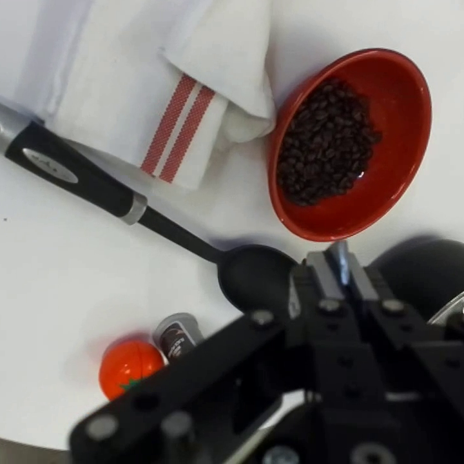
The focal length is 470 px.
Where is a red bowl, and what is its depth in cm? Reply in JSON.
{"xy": [401, 129], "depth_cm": 41.9}
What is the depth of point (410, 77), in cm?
36.8
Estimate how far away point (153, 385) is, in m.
0.096
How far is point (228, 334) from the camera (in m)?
0.114
